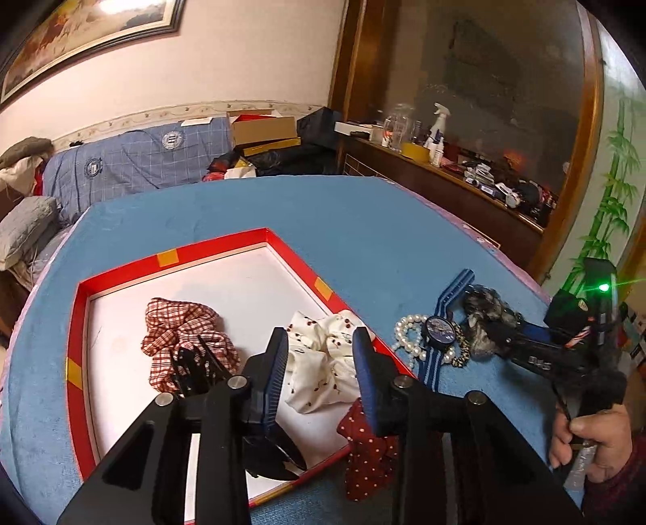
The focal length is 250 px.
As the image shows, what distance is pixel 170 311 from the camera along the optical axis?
172mm

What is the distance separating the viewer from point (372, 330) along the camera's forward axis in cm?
24.9

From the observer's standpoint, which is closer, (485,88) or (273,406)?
(273,406)

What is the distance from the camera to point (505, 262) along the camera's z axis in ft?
1.36

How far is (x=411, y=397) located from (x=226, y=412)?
0.06 m

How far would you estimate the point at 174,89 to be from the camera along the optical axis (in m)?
1.09

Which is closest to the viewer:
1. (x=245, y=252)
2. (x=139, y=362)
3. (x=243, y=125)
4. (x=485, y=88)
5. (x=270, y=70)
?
(x=139, y=362)

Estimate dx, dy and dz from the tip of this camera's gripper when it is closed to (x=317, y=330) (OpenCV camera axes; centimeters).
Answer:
(-0.2, 1.1, 5.3)

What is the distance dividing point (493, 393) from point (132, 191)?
1.69 meters

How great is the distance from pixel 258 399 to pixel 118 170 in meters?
1.65

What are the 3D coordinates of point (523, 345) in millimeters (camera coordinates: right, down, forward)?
(178, 65, 156)

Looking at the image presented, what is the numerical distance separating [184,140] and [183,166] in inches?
6.54

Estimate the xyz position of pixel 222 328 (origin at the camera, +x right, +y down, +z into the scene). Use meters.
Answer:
(-0.092, 0.054, 0.214)

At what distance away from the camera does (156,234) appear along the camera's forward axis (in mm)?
331

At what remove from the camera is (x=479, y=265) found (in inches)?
15.64

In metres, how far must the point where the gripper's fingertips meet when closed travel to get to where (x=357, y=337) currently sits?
0.03

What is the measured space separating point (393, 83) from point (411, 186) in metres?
0.81

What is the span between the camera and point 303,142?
1.27m

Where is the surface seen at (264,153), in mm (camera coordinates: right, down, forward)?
(-289, -594, 1138)

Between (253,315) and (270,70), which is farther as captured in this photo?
(270,70)

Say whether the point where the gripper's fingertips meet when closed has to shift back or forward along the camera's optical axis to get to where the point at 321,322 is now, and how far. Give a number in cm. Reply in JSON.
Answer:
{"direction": "forward", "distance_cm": 6.8}

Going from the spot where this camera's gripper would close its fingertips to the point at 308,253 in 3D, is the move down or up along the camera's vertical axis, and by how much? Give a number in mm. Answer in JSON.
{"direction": "up", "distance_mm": 58}

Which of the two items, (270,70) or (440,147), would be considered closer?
(440,147)

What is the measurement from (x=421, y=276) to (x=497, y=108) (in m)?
0.78

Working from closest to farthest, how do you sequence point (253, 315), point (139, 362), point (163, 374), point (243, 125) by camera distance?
point (163, 374)
point (139, 362)
point (253, 315)
point (243, 125)

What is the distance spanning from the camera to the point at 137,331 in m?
0.19

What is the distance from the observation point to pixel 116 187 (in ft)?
3.40
